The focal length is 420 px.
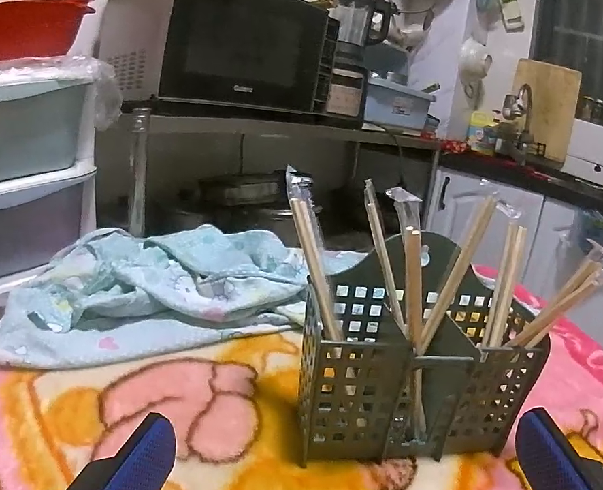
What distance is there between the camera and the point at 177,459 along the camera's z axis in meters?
0.264

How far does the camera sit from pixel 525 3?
5.336 feet

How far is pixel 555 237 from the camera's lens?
4.148 ft

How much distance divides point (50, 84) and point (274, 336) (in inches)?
19.47

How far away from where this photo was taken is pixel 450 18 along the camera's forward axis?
1.623m

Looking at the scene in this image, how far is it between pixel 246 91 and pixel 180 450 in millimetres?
700

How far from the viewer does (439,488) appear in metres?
0.257

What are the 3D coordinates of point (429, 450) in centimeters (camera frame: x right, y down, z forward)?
(9.9, 15.9, 28.8)

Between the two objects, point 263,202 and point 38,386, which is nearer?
point 38,386

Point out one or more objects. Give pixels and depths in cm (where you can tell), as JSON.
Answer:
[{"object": "red basin", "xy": [17, 33]}, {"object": "dark green perforated utensil holder", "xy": [412, 390], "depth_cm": 26.8}, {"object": "crumpled light blue cloth", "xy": [150, 295], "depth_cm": 43.8}, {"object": "microwave", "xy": [241, 43], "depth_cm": 75.4}]

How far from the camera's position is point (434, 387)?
0.268 m

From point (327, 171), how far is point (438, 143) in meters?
0.444

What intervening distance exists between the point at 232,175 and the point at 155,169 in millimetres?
214

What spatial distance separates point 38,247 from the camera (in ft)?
2.047

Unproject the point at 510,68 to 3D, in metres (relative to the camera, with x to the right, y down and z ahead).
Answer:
(0.984, -0.900, 1.748)

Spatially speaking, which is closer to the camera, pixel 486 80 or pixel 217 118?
pixel 217 118

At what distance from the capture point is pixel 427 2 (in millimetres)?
1608

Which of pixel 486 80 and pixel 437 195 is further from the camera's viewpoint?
pixel 486 80
